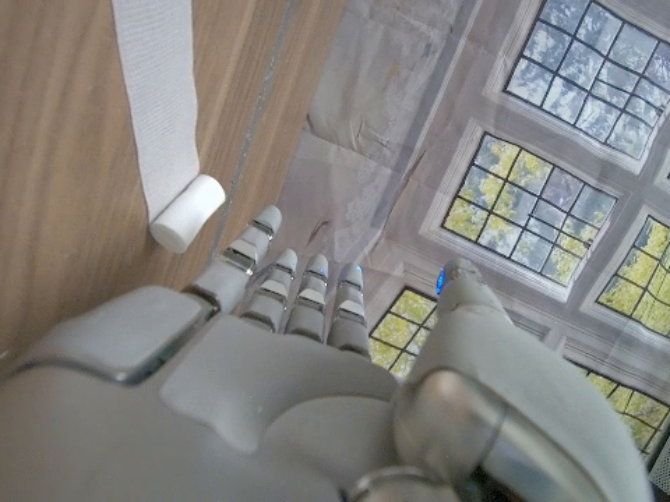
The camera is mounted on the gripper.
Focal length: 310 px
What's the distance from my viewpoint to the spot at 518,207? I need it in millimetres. 562 mm.
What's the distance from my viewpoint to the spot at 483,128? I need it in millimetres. 546 mm.
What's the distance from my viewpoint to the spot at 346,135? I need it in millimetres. 556 mm.
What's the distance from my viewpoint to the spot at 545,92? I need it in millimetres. 540 mm.
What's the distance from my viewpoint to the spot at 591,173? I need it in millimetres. 563 mm.
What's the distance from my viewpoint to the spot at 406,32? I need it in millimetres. 538 mm.
